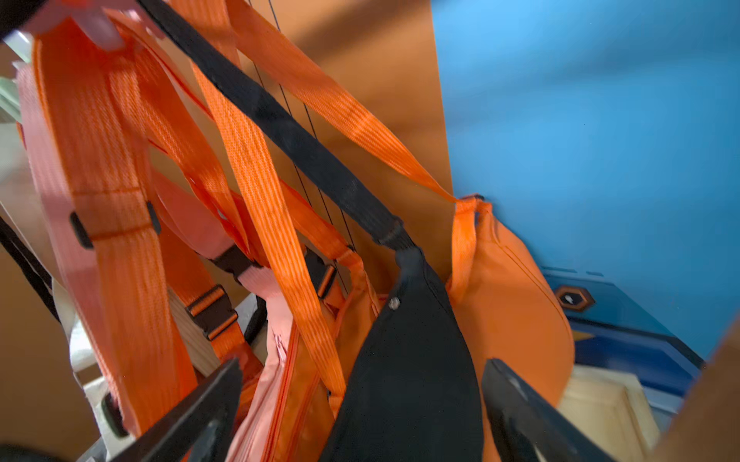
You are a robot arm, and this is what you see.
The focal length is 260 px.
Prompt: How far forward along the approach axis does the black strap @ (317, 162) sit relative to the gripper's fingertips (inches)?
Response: 3.8 inches

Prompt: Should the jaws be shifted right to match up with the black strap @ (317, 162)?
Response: No

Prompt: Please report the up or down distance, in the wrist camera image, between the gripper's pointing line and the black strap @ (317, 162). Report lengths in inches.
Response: Up by 1.9 inches

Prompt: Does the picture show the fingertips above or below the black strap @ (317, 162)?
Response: Below

